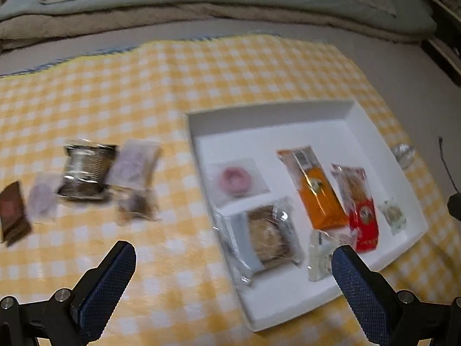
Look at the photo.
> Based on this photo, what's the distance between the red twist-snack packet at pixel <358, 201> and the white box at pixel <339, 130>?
15.5 cm
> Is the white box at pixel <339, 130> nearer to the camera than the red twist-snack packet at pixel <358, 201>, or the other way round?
the red twist-snack packet
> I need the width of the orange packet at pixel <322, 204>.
4.7 cm
